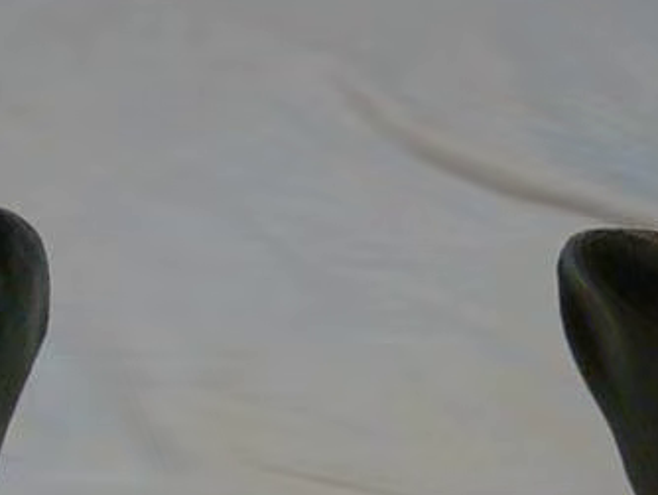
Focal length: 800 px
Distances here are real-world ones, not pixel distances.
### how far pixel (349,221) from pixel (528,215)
They're about 3.4 inches apart.

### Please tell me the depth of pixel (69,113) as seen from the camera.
That's 18.4 inches.

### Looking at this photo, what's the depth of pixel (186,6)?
Depth: 23.8 inches.

